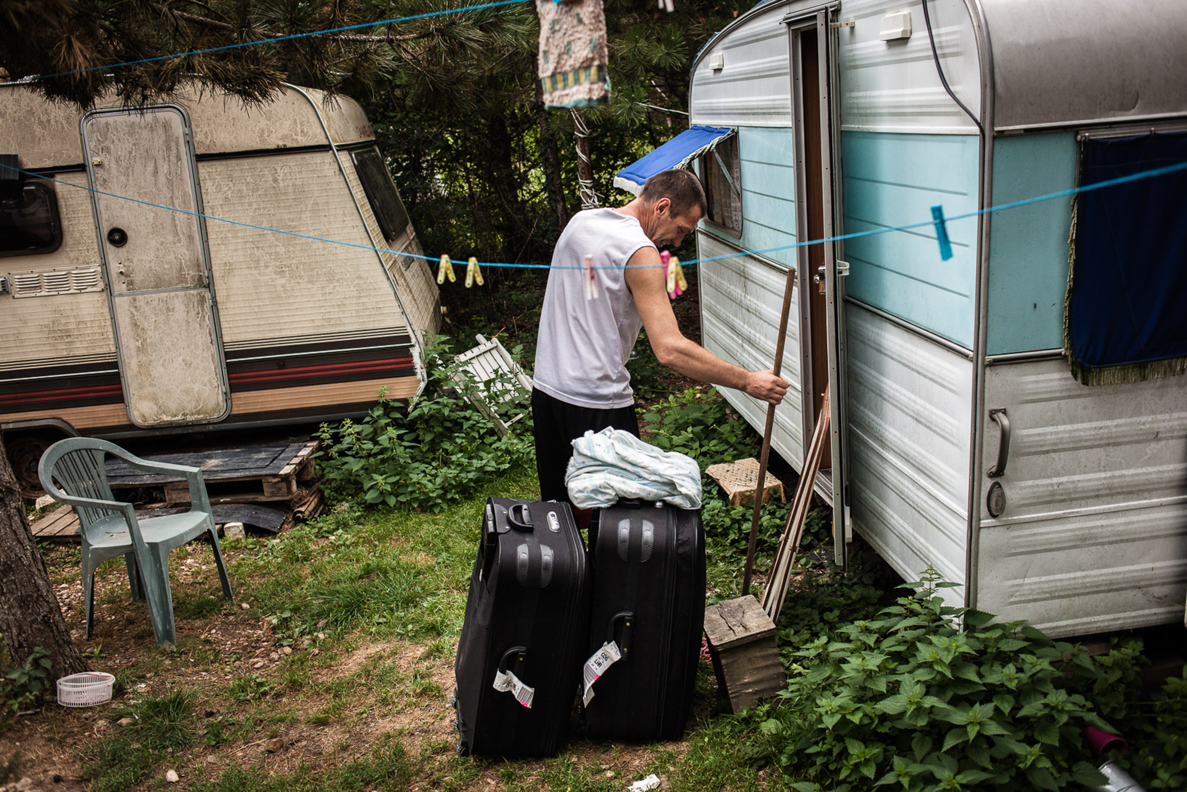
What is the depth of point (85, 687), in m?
3.88
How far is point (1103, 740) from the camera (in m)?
2.85
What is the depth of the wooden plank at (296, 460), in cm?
613.3
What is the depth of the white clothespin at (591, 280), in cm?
348.4
